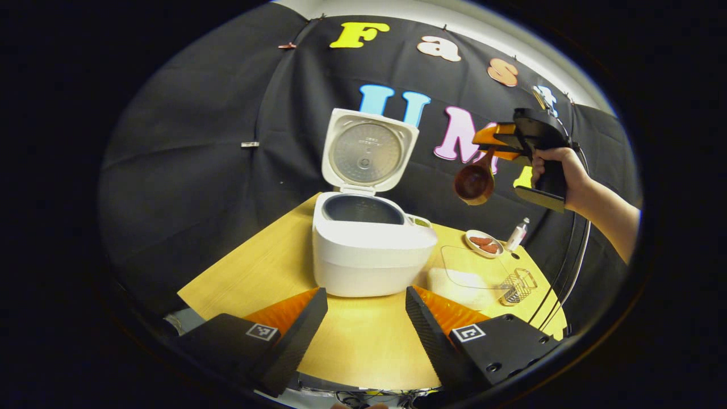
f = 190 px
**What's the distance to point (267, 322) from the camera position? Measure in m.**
approximately 0.078 metres

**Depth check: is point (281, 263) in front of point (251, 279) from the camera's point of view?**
no

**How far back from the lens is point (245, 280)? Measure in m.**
approximately 0.301 metres

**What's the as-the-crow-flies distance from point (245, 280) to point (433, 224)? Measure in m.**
approximately 0.765 metres

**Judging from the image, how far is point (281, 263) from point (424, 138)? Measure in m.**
approximately 0.781 metres

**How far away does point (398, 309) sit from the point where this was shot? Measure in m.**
approximately 0.330 metres

